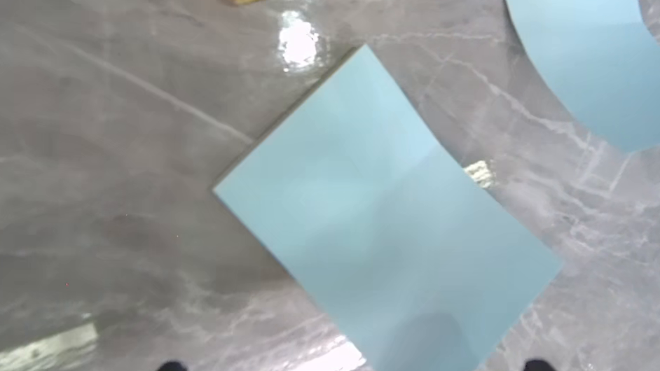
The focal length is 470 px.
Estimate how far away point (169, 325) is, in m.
0.12
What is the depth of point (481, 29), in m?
0.14
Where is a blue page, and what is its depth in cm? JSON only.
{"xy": [398, 243], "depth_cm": 12.6}
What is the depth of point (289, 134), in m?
0.12
